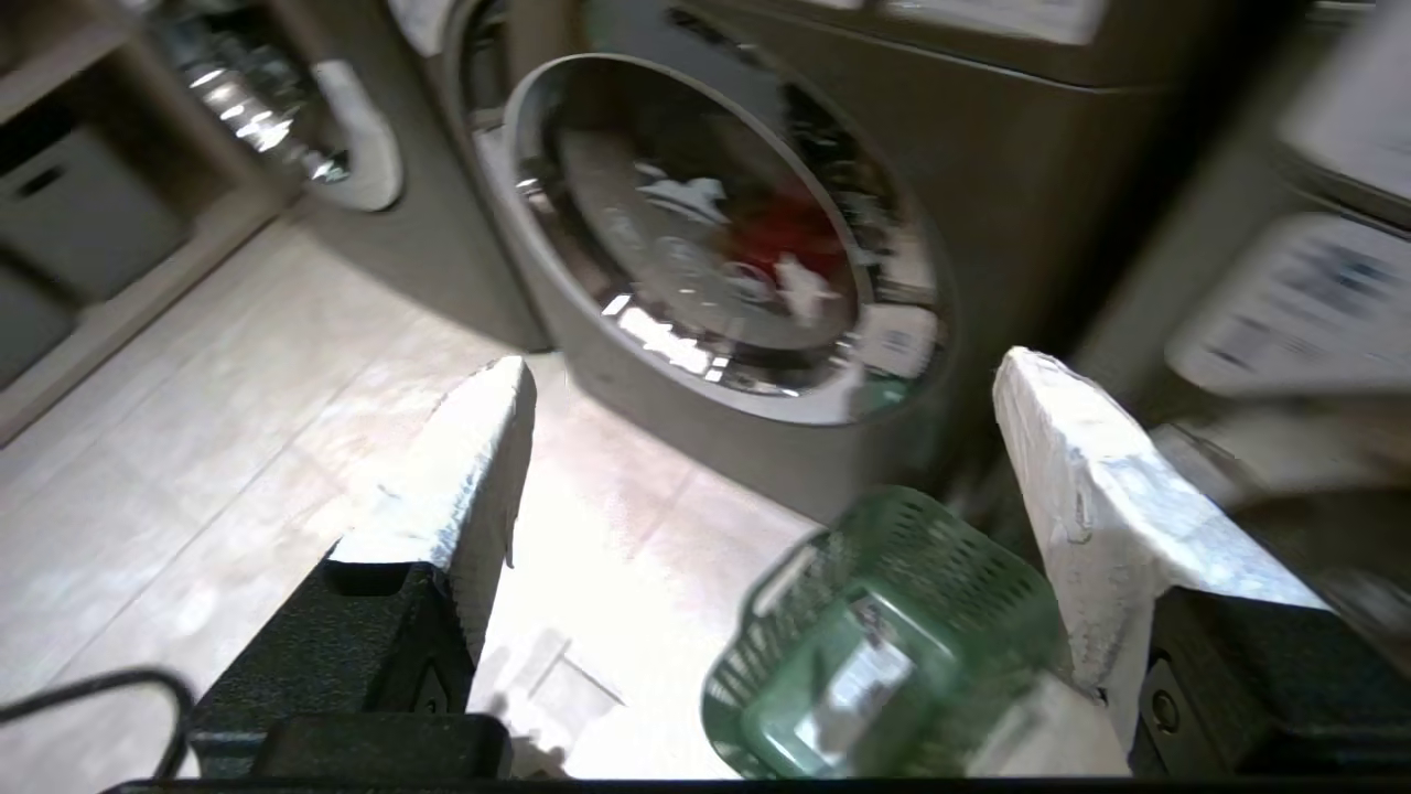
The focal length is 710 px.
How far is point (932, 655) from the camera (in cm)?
102.4
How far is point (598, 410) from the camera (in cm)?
126.9
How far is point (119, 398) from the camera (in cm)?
138.5
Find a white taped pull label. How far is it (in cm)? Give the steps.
Position in the image: (874, 671)
Edges: (814, 750), (895, 645)
Apparent span = sqrt((895 - 814)**2 + (750 - 645)**2) = 133 px
Physical span ~ 18.7 cm
Depth = focal length * physical span / apparent span = 710 * 18.7 / 133 = 99.8 cm
